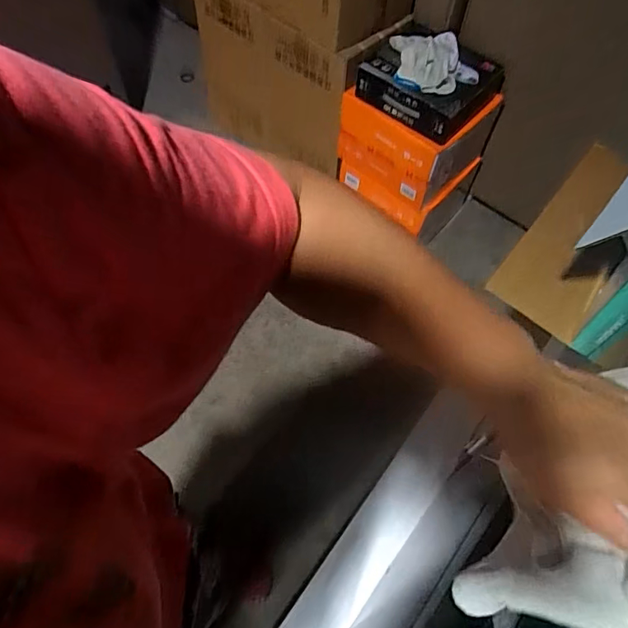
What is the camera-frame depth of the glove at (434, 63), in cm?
136.4
